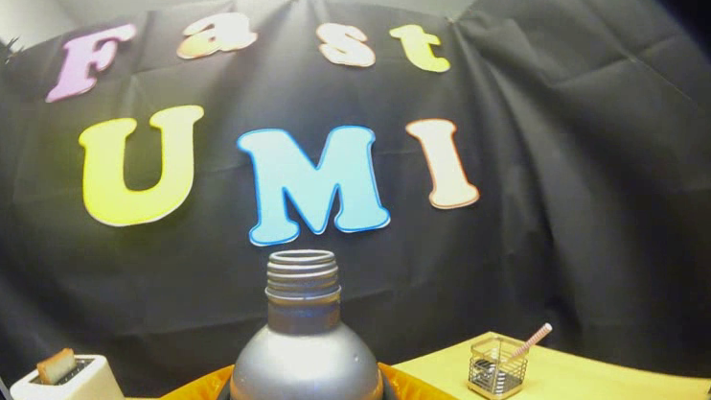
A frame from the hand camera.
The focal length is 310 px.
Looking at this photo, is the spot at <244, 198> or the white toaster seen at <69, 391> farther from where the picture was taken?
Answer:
The spot at <244, 198> sits farther back.
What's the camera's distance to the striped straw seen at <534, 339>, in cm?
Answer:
Depth: 40.1 cm.
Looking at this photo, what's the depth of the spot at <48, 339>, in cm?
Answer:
I'd estimate 37.6 cm.
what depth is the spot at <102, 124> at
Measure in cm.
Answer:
The spot at <102, 124> sits about 56.5 cm away.
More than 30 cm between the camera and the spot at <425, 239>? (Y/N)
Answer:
Y
